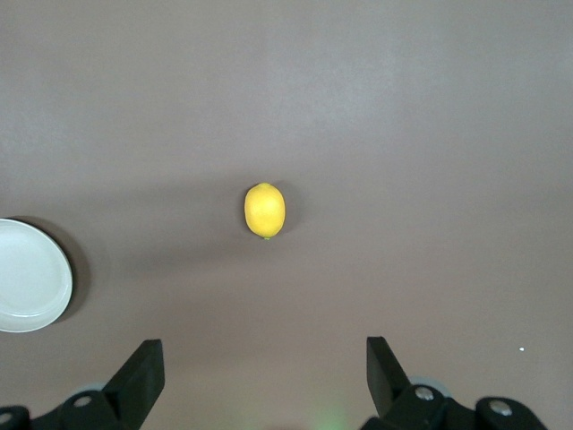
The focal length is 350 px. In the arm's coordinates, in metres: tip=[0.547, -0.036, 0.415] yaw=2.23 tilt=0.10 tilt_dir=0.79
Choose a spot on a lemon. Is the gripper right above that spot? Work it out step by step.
Lemon: pixel (263, 201)
Spot straight below the gripper: (275, 201)
Gap right in the image ≈ -0.019 m
Gap up in the image ≈ 0.000 m
Image right, in the arm's axes = (cos(yaw), sin(yaw)) = (cos(2.23), sin(2.23)) = (-0.612, 0.790)
Image up, in the arm's axes = (-sin(yaw), cos(yaw)) = (-0.790, -0.612)
Move = gap right × image right + gap up × image up = -0.019 × (-0.612, 0.790) + 0.000 × (-0.790, -0.612) = (0.012, -0.015) m
New position = tip + move = (0.547, -0.036) + (0.012, -0.015) = (0.559, -0.051) m
Length of the move = √(0.012² + (-0.015)²) = 0.019 m
Lined up (within 0.02 m)? 0.019 < 0.02, so yes
